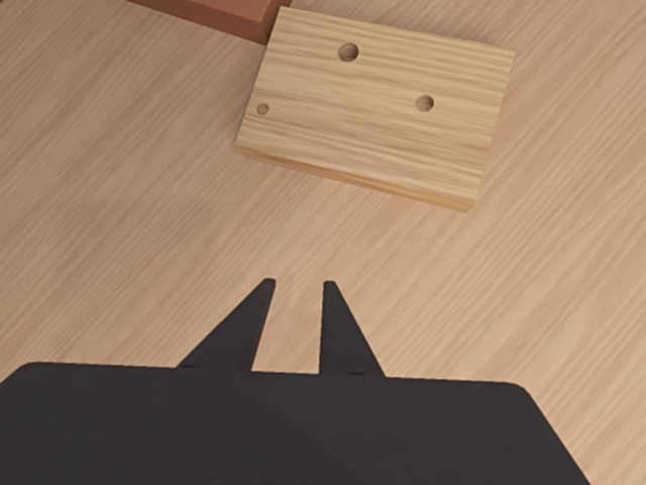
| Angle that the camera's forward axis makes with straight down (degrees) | 11 deg |
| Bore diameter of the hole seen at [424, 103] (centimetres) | 1 cm |
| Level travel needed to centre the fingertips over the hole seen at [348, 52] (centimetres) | 13 cm |
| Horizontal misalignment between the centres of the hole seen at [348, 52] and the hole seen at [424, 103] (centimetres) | 5 cm |
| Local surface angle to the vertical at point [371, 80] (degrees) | 90 deg |
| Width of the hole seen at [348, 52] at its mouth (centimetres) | 1 cm |
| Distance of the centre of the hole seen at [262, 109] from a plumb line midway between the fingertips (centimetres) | 10 cm |
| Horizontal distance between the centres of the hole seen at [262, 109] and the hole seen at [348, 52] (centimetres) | 5 cm |
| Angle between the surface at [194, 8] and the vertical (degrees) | 0 deg |
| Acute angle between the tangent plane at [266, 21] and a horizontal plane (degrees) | 90 deg |
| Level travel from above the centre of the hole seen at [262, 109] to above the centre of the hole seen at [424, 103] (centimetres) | 9 cm |
